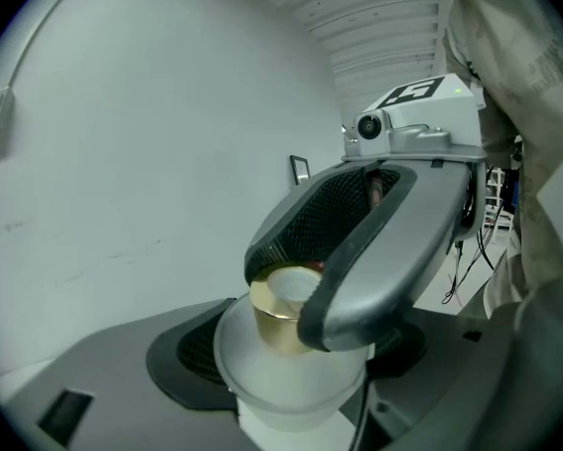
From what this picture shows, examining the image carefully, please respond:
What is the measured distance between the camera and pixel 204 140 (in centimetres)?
39.9

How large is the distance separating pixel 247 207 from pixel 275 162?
0.814 feet

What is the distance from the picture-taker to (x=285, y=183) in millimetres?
689

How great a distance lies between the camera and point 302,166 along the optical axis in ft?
2.49

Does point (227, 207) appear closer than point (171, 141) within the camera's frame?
No

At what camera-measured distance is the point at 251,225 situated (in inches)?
21.95

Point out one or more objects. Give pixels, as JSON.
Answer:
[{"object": "plain white wall", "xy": [123, 173]}, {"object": "gold cap", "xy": [275, 323]}, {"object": "small container", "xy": [295, 378]}]

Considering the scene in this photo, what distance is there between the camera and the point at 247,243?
0.55m

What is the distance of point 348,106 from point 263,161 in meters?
3.08

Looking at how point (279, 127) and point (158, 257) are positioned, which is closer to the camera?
point (158, 257)

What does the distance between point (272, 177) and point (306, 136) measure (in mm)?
409

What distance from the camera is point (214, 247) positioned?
45.2cm

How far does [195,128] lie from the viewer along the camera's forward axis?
37.3cm

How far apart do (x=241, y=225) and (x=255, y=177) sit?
194 mm

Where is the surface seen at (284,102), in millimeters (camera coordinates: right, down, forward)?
(6, -629, 646)

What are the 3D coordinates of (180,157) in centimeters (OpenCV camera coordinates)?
(-28.1, -18.8, 35.6)

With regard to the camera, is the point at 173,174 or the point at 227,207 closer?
the point at 173,174

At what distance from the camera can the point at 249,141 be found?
20.63 inches
